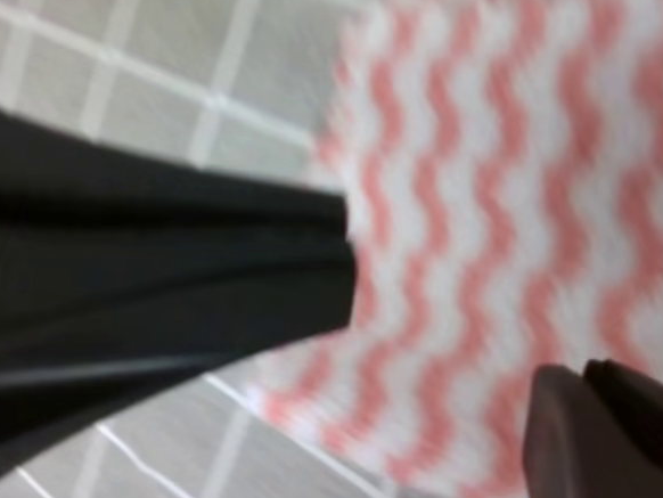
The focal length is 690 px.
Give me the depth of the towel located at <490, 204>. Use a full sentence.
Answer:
Seen from the camera, the towel located at <490, 204> lies at a depth of 157 mm.
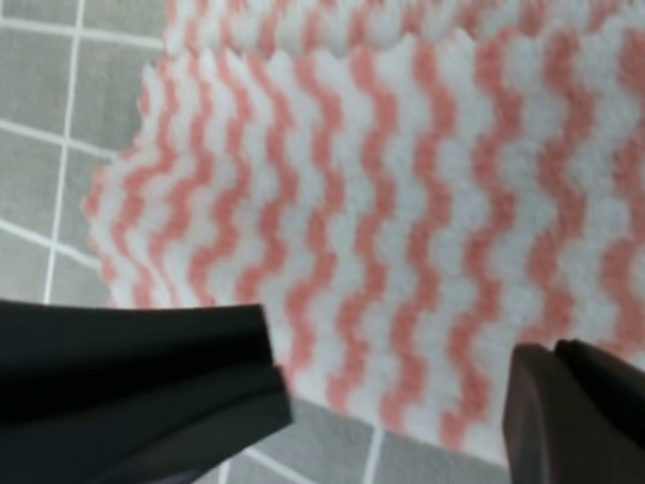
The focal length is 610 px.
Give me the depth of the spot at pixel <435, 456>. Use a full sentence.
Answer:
Seen from the camera, the spot at pixel <435, 456> lies at a depth of 161 mm.
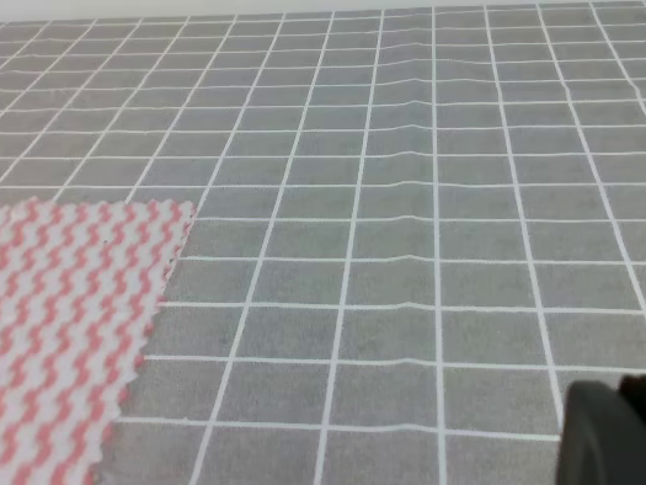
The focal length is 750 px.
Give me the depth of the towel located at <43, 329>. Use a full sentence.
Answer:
Seen from the camera, the towel located at <43, 329> lies at a depth of 364 mm.
